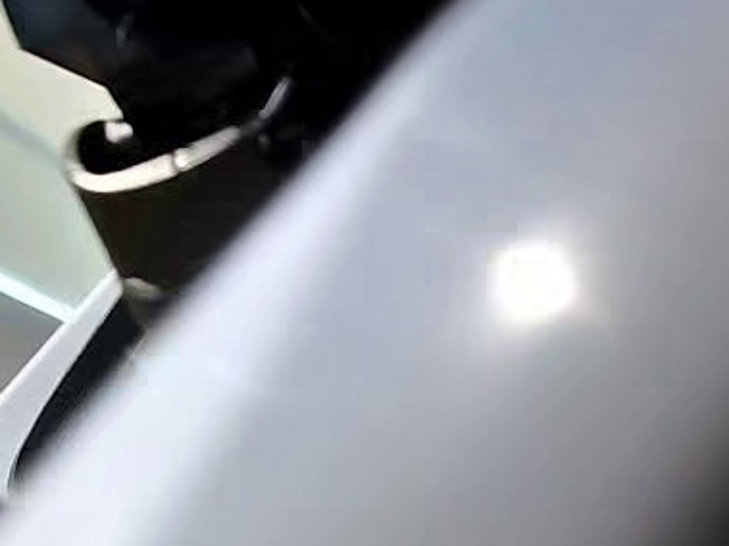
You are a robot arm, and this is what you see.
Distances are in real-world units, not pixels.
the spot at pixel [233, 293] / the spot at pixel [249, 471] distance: 2 cm
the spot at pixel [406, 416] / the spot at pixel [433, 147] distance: 2 cm
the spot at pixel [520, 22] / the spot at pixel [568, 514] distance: 4 cm
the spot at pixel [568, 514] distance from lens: 3 cm
